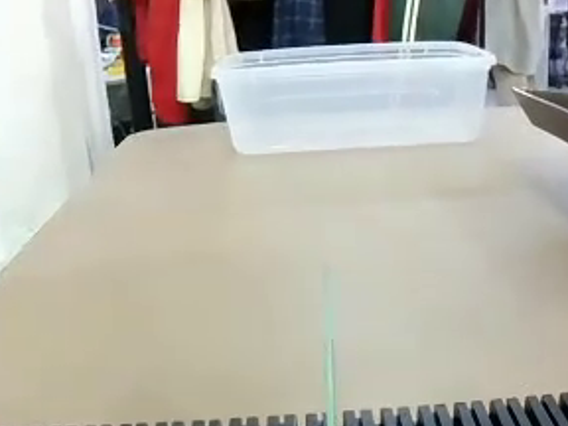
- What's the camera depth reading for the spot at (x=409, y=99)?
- Around 78.4 cm
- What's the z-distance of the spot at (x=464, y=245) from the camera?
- Around 49.6 cm
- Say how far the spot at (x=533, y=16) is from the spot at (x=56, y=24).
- Around 219.6 cm
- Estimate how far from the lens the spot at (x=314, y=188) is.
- Around 66.7 cm
